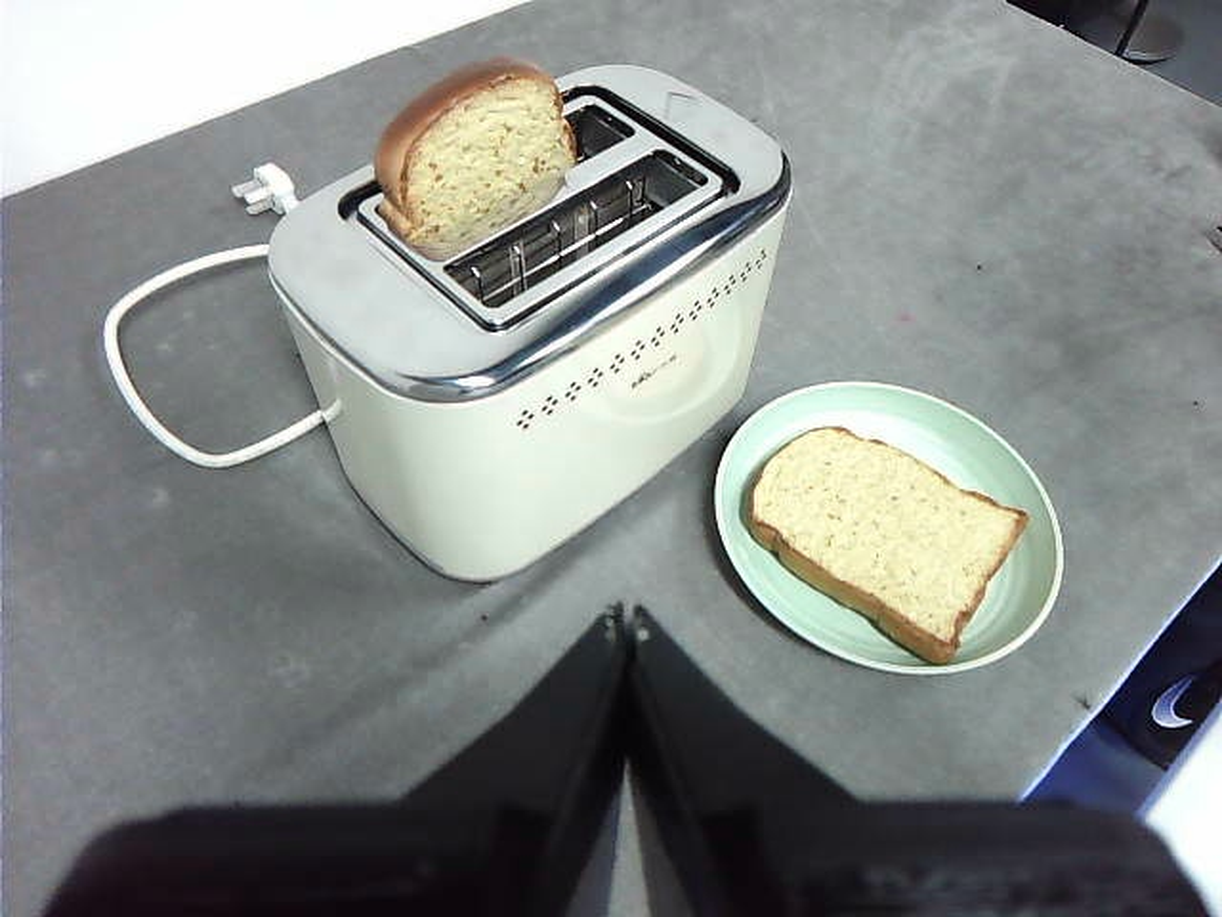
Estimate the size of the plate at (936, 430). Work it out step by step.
Real span ≈ 20.1 cm
Endpoints: (723, 461), (1054, 594)
Span in pixels = √((1054 − 723)² + (594 − 461)²) = 357 px
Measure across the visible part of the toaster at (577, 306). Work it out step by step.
Real span ≈ 25.8 cm
Endpoints: (327, 419), (785, 213)
Span in pixels = √((785 − 327)² + (419 − 213)²) = 502 px
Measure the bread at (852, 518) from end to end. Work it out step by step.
Real span ≈ 14.0 cm
Endpoints: (762, 468), (985, 591)
Span in pixels = √((985 − 762)² + (591 − 468)²) = 255 px
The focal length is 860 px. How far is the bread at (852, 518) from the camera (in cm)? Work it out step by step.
Distance = focal length × real span ÷ span in pixels = 860 × 14.0 ÷ 255 = 47.2 cm
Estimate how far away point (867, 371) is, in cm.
61.3
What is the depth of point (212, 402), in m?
0.575
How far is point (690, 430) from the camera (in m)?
0.523
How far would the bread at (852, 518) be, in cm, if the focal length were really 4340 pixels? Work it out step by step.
Distance = focal length × real span ÷ span in pixels = 4340 × 14.0 ÷ 255 = 238.3 cm
